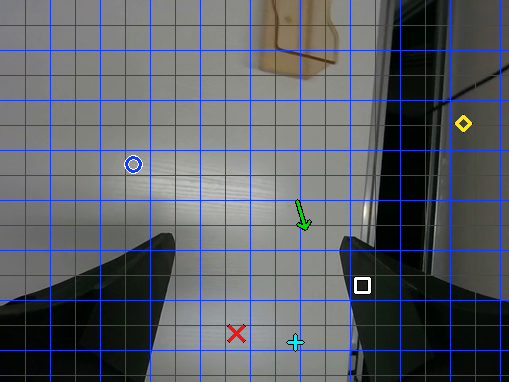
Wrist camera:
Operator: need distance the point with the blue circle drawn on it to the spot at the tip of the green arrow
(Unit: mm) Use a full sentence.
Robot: As the crow flies, the point with the blue circle drawn on it to the spot at the tip of the green arrow is 229 mm.
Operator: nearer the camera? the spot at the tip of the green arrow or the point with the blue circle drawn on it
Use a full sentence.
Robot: Of the two, the spot at the tip of the green arrow and the point with the blue circle drawn on it, the one nearest the camera is the point with the blue circle drawn on it.
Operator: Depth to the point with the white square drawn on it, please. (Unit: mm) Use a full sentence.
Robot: From the lens, the point with the white square drawn on it is about 115 mm away.
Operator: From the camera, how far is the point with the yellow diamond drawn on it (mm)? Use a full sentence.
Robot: Along the camera's viewing axis, the point with the yellow diamond drawn on it is 549 mm out.
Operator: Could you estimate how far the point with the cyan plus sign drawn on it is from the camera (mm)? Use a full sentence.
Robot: Along the camera's viewing axis, the point with the cyan plus sign drawn on it is 415 mm out.
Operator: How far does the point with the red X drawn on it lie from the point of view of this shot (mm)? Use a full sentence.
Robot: In this image, the depth of the point with the red X drawn on it is roughly 389 mm.
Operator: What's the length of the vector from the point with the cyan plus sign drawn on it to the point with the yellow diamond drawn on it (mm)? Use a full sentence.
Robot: Between the point with the cyan plus sign drawn on it and the point with the yellow diamond drawn on it, the distance is 470 mm.
